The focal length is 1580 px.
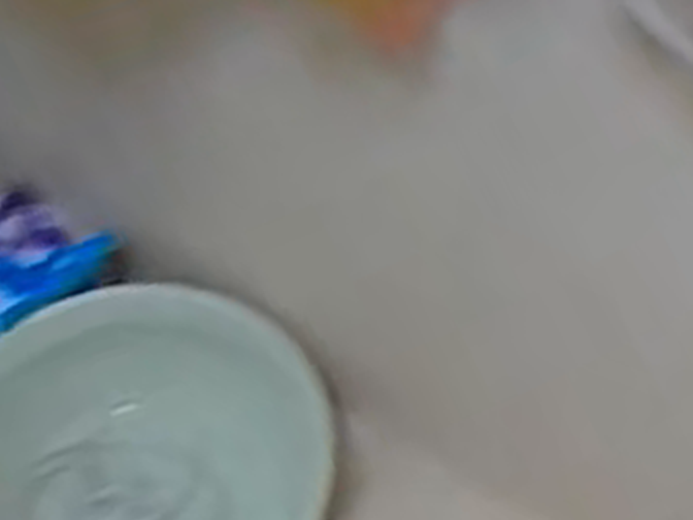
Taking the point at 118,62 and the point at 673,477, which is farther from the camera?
the point at 118,62

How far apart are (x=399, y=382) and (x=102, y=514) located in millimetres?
307

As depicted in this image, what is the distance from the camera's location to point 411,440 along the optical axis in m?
1.436

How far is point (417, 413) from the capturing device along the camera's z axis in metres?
1.424

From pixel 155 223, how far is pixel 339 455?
298mm

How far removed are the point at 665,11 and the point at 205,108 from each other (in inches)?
29.99

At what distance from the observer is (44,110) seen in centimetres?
158.9

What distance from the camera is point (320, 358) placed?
1.467m

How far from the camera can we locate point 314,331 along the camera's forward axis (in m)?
1.469

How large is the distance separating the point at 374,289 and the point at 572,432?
214 mm

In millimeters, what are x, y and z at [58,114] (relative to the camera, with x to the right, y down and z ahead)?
(-280, -143, 1576)

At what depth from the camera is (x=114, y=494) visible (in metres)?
1.538

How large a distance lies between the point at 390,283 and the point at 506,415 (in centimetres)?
15.1

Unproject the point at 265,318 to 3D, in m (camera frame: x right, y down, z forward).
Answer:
(-0.075, 0.055, 1.502)

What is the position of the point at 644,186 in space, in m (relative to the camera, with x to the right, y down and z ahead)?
(0.208, -0.051, 1.090)

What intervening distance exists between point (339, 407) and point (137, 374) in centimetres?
19.4

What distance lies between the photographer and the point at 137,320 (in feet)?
4.926

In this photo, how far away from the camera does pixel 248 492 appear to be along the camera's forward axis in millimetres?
1527

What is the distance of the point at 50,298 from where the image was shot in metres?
1.511
